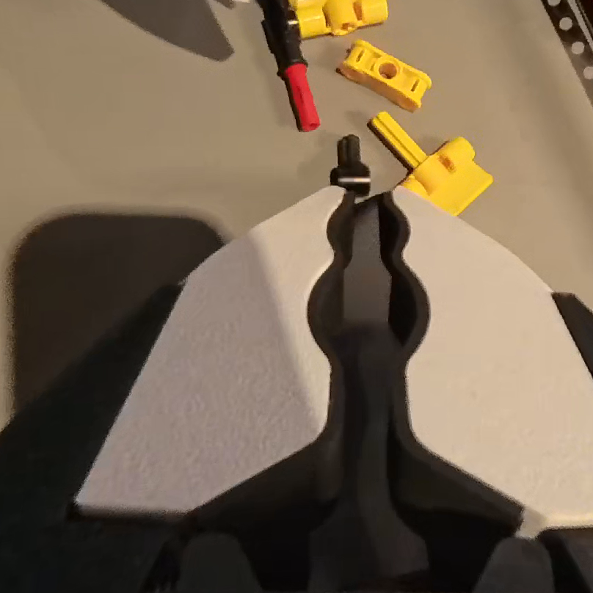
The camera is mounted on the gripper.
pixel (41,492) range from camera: 0.072 metres
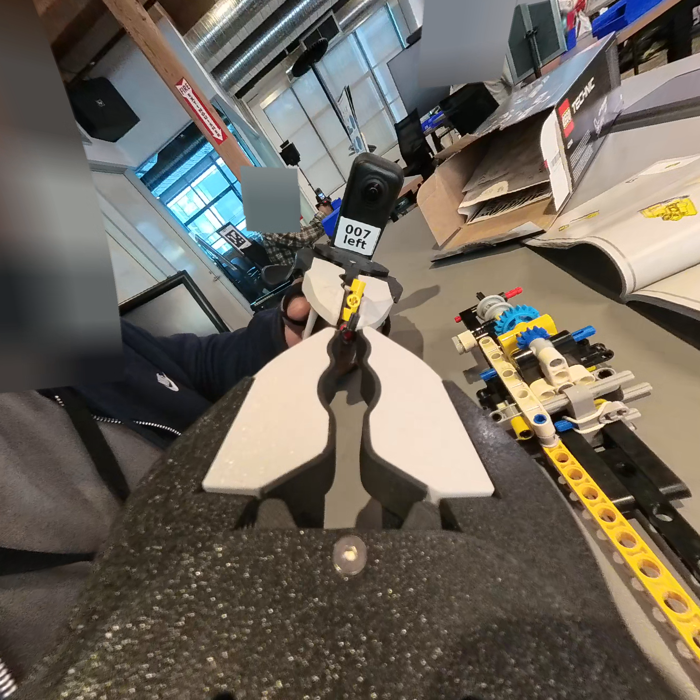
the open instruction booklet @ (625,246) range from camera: 0.175 metres
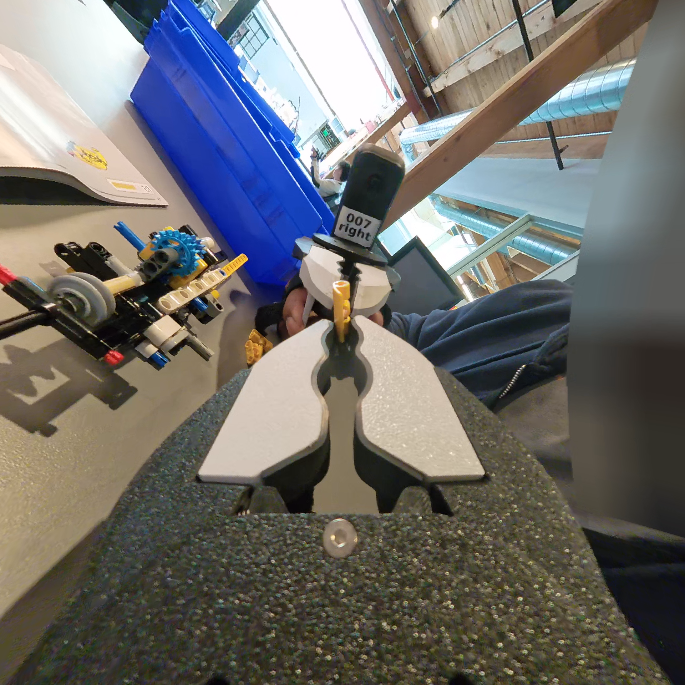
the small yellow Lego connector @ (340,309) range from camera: 0.122 metres
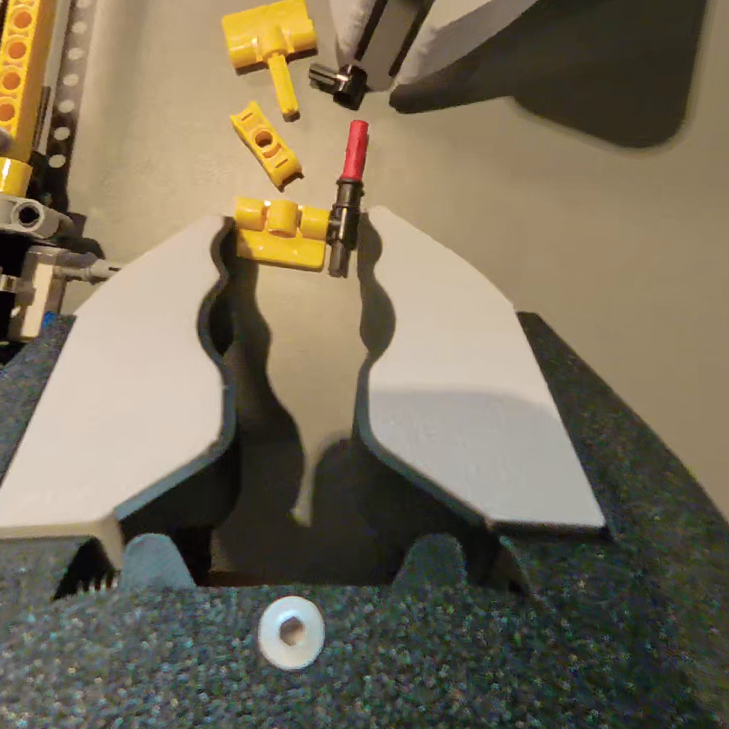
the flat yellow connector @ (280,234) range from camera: 0.136 metres
